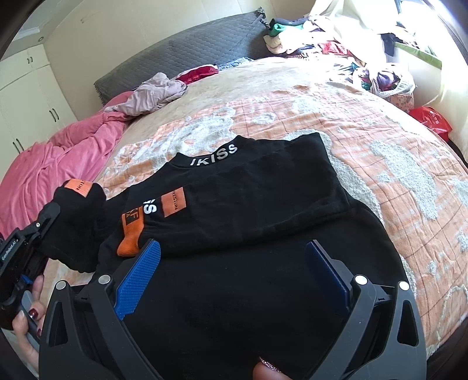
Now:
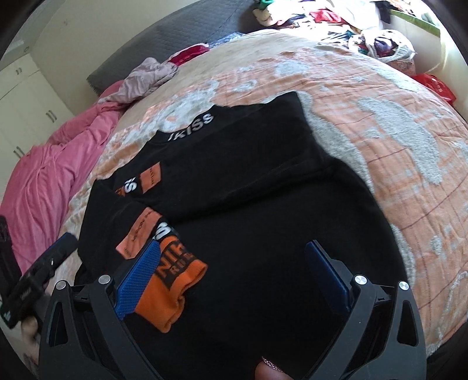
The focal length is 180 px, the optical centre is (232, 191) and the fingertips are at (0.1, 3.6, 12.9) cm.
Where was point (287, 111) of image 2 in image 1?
[314, 153]
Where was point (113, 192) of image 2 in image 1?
[129, 211]
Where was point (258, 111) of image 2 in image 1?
[285, 148]
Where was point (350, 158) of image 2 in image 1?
[367, 200]
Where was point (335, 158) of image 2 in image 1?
[355, 200]
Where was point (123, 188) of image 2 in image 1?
[142, 209]
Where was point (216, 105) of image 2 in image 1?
[241, 136]
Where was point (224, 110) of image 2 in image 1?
[249, 143]
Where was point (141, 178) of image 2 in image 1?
[162, 201]
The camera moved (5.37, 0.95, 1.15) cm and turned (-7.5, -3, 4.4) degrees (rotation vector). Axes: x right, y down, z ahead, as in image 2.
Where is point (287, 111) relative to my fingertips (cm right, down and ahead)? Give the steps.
In image 1: (314, 153)
Lens distortion: noticeable, but triangulation still works here
Corrected for the turn = (314, 153) rotated by (7.5, 3, -4.4) degrees = (325, 119)
Disparity in x = 325 - 287 = 38 px
Pixels from centre = 325 - 232 = 93 px
Depth = (focal length × move right - pixels from centre × move ahead) / disparity = (180 × 5.37 - 93 × 1.15) / 38 = (966.6 - 106.95) / 38 = 859.65 / 38 = 22.6 cm
Right of the camera ≈ 7.7 cm
Down from the camera ≈ -11.3 cm
Offset = (right, down, depth) - fingertips = (7.7, -11.3, 22.6) - (0.1, 3.6, 12.9) = (7.6, -14.9, 9.7) cm
Between the fingers? no
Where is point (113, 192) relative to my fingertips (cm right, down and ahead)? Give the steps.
In image 1: (129, 211)
Lens distortion: too large to triangulate
Depth ≈ 26.8 cm
Right of the camera ≈ -21.0 cm
Down from the camera ≈ 0.1 cm
Offset = (right, down, depth) - fingertips = (-21.0, 0.1, 26.8) - (0.1, 3.6, 12.9) = (-21.1, -3.5, 13.9) cm
Between the fingers? no
